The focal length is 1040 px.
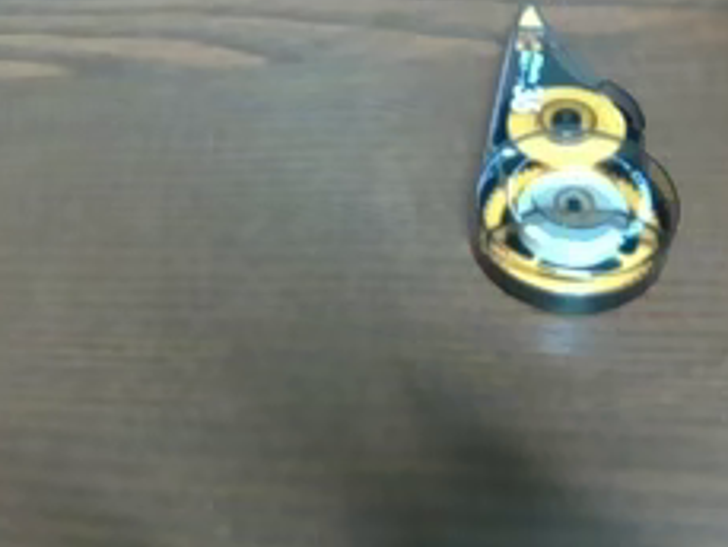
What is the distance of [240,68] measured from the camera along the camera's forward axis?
0.305m

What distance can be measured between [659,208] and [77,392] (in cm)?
14.6

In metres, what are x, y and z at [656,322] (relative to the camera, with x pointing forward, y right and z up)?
(0.248, 0.066, -0.011)

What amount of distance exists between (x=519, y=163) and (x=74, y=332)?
0.117 metres

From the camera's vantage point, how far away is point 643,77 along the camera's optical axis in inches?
11.65

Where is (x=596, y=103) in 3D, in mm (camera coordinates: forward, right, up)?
(269, 57, 43)

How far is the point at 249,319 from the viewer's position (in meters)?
0.251

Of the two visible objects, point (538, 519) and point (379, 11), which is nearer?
point (538, 519)

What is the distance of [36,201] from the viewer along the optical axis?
0.275 m

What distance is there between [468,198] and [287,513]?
0.318 feet

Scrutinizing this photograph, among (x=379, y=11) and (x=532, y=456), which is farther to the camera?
(x=379, y=11)

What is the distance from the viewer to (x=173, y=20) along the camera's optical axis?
319mm

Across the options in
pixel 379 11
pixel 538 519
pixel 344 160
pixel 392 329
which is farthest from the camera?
pixel 379 11

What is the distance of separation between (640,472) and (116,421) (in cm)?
11.5

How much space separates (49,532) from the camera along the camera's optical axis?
21.8 cm

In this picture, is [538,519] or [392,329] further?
[392,329]

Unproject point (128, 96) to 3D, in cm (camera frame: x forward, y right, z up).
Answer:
(29.9, -7.0, 5.2)

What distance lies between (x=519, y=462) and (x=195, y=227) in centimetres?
10.2

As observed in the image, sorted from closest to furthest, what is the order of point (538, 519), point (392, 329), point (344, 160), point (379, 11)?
point (538, 519) → point (392, 329) → point (344, 160) → point (379, 11)

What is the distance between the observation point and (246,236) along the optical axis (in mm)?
266

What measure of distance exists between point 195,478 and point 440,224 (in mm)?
90

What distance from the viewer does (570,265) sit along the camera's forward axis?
248 millimetres

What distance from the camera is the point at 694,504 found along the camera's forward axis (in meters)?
0.221
